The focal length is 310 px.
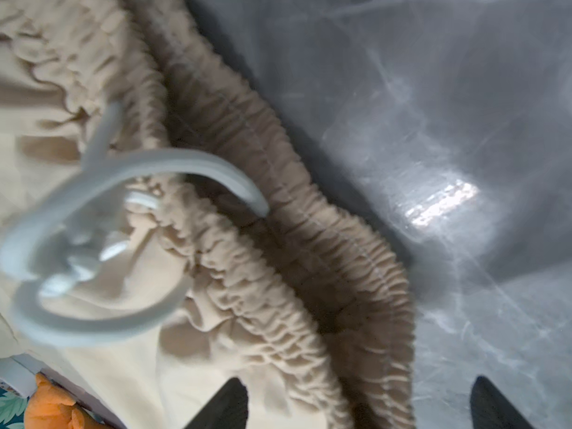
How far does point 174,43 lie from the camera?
101 mm

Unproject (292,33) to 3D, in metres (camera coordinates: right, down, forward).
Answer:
(0.003, -0.045, 0.085)

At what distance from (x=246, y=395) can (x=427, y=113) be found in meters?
0.094

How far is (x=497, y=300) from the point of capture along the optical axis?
3.85 inches

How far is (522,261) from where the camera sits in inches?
3.36

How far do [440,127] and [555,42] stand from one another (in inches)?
1.16

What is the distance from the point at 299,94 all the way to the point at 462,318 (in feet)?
0.318

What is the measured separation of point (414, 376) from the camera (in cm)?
14.4

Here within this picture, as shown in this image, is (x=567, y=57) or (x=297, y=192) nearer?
(x=567, y=57)

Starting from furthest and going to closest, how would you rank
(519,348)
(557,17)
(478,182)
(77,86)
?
(77,86)
(519,348)
(478,182)
(557,17)

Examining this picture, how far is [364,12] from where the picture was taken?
2.89 inches

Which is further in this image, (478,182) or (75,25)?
(75,25)

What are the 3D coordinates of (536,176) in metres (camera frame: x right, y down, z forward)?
(0.066, -0.010, 0.071)

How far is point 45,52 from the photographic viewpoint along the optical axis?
123 millimetres

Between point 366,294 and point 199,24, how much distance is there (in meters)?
0.097

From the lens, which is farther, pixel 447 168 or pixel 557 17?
pixel 447 168

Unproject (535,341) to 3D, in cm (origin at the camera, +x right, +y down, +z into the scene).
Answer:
(9.2, 4.5, 9.9)

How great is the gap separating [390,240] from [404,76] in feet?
0.172

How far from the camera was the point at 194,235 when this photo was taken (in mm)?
112

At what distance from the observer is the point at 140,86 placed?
0.349 ft

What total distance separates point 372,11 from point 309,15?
17mm

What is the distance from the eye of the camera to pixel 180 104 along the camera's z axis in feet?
0.358

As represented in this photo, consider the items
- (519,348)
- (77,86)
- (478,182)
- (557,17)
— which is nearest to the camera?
(557,17)
